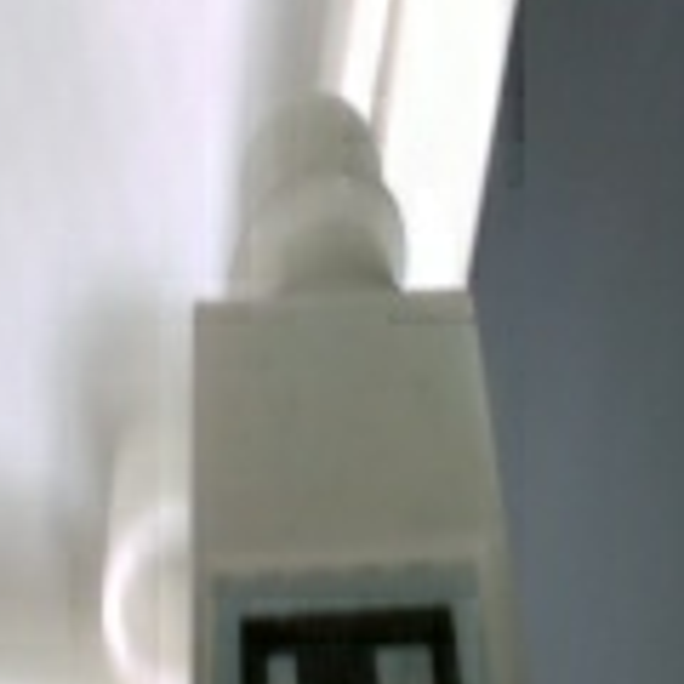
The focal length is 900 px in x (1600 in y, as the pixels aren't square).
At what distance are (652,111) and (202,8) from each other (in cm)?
10.9

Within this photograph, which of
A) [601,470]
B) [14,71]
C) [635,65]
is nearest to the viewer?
[14,71]

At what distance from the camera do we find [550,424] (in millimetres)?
238

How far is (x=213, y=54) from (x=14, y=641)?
98 millimetres

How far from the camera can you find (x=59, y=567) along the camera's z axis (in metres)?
0.22

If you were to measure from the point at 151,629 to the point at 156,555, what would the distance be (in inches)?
0.49

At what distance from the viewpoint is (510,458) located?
238 millimetres

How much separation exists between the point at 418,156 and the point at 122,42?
65 mm

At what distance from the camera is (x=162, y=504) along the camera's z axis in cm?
21.3

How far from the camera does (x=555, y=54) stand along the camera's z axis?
21.4 cm

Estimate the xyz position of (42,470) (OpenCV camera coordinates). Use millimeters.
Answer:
(-72, 17, 213)

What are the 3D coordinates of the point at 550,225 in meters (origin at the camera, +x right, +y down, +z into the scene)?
(0.051, -0.016, 0.224)

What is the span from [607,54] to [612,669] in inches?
4.10

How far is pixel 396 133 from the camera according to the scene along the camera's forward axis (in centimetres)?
19.5

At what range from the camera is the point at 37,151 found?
0.643 ft

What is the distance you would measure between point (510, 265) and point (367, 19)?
0.06 metres

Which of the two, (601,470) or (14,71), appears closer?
(14,71)

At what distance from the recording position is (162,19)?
0.631 feet

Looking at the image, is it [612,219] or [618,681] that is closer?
[612,219]

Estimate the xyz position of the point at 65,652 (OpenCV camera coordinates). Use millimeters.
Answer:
(-70, 44, 225)

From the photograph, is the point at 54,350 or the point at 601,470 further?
the point at 601,470

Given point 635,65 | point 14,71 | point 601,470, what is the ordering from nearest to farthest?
point 14,71 → point 635,65 → point 601,470

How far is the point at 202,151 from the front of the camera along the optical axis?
0.20 metres
